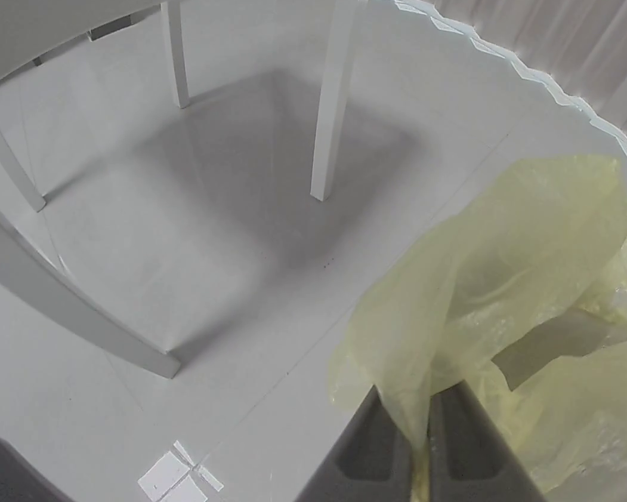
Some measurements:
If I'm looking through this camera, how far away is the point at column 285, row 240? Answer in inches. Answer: about 18.7 inches
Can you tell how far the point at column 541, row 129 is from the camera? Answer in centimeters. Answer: about 70.2 centimeters
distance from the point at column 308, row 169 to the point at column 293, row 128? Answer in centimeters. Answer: about 11.4 centimeters
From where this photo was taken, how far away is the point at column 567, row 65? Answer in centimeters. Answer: about 77.9 centimeters
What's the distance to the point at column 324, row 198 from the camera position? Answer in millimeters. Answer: about 508 millimeters
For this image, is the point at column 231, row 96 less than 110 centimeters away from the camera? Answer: yes
